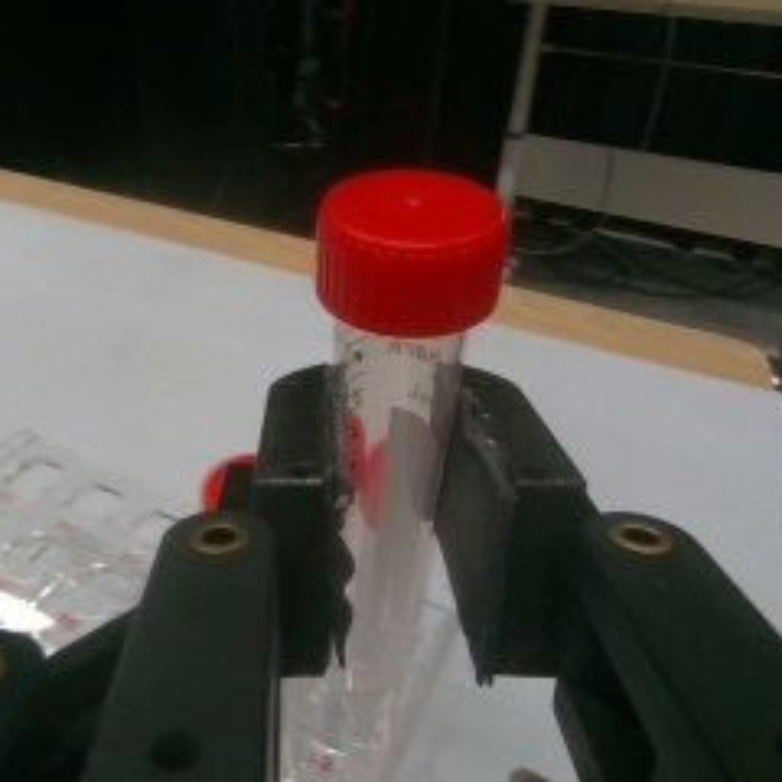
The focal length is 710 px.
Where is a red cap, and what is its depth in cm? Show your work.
Location: (412, 223)
Opposite edges: (320, 252), (503, 252)
Size in the image = 503 − 320 = 183 px
Physical size ≈ 1.7 cm
Depth = focal length × physical size / size in the image = 710 × 1.7 / 183 = 6.6 cm
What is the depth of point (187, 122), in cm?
160.0
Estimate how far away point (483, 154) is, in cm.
194.6
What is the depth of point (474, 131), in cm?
190.0
